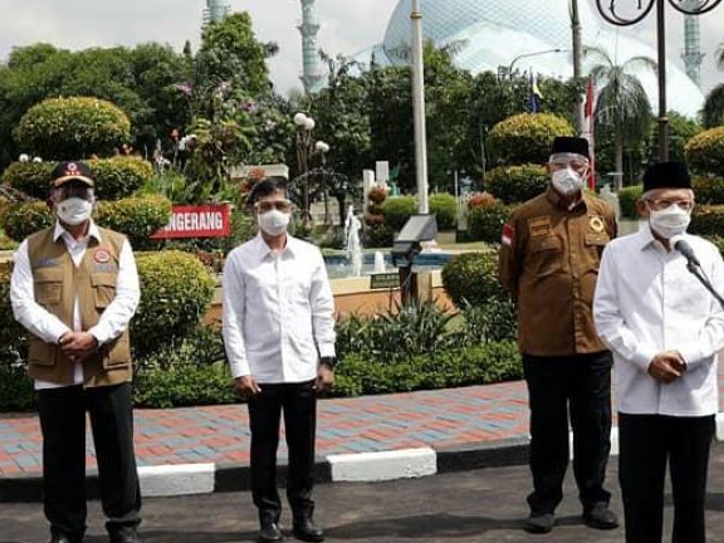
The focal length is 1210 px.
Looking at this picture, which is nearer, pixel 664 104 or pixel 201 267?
pixel 201 267

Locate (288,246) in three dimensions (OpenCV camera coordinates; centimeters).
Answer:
(-36, -12, 585)

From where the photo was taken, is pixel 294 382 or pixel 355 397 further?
pixel 355 397

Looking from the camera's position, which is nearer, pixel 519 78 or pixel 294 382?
pixel 294 382

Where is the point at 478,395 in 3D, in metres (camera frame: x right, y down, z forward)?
(0.88, 0.94, 9.13)

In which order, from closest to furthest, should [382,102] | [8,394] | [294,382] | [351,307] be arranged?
[294,382] → [8,394] → [351,307] → [382,102]

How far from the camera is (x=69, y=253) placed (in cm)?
567

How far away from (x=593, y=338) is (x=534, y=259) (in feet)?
1.60

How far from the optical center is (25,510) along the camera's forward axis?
645 centimetres

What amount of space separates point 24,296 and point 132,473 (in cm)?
96

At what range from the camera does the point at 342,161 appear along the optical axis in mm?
50727

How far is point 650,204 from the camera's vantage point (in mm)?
4647

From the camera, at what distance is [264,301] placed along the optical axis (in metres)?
5.71

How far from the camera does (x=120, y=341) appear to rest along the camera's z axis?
5.65m

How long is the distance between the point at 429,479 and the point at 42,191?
4.16 metres

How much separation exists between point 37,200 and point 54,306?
3988 mm

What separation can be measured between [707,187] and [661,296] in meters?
10.6

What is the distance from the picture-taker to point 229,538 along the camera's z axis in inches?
225

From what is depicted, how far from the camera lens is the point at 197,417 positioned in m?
8.44

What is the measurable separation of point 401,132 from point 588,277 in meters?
47.3

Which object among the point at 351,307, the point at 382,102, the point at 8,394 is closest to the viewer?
the point at 8,394

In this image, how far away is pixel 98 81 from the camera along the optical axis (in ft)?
172

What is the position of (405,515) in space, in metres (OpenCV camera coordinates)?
(0.22, 1.23, 6.06)
